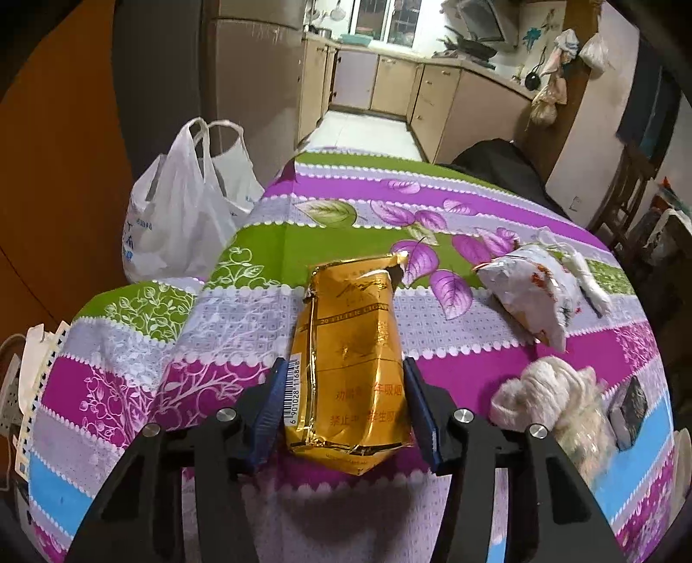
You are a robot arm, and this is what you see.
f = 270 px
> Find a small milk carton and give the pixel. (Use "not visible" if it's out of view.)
not visible
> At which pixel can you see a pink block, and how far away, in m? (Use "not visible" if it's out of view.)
not visible
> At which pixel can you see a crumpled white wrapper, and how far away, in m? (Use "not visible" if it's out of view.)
(532, 290), 0.143 meters
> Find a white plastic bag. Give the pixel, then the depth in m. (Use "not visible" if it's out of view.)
(181, 216), 0.381 meters
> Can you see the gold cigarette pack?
yes
